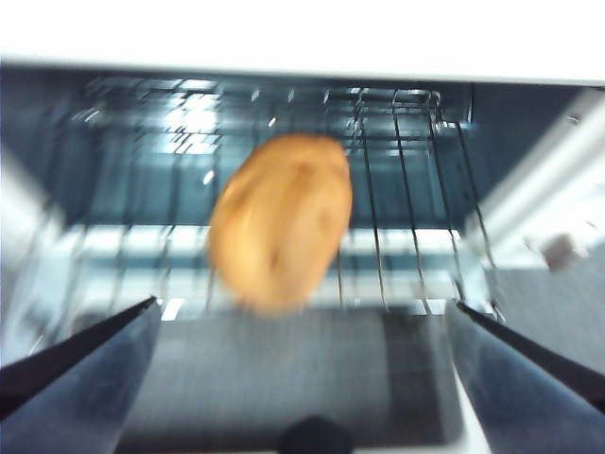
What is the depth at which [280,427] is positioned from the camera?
10.56 inches

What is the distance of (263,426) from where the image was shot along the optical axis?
267 millimetres

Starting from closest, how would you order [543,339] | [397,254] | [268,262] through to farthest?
[268,262] < [397,254] < [543,339]

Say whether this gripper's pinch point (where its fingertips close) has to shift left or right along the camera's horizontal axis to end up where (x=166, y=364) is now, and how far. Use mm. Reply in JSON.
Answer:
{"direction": "left", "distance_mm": 31}

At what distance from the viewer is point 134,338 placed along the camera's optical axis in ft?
0.297

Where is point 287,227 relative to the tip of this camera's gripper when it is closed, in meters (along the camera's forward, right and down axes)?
(0.058, -0.010, -0.025)

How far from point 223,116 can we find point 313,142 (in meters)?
0.119

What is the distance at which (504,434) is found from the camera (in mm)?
77

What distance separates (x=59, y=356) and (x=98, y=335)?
0.41 inches

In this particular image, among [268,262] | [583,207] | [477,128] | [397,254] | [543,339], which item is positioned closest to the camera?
[268,262]

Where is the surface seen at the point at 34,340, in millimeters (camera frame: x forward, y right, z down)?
(265, -171, 71)

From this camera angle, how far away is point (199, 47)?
0.429ft

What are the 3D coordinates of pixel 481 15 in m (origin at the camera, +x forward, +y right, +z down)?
(0.140, 0.056, -0.069)

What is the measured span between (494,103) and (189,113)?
199mm

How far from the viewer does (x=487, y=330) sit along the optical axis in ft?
0.293

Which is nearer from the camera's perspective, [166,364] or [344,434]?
[166,364]

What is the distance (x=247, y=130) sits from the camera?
30.8 cm

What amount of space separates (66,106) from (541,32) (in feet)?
0.809

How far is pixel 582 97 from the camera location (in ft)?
0.567

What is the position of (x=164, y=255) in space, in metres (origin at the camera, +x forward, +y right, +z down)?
(0.265, -0.091, 0.019)

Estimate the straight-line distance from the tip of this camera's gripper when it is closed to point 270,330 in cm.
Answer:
16.9

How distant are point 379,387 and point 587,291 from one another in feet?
0.613

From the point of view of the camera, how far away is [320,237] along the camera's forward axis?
0.640ft

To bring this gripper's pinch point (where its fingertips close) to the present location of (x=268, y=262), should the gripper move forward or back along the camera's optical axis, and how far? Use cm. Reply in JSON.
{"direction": "forward", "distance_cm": 5.9}

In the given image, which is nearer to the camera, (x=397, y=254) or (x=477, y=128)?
(x=477, y=128)

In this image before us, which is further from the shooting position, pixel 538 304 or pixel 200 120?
pixel 538 304
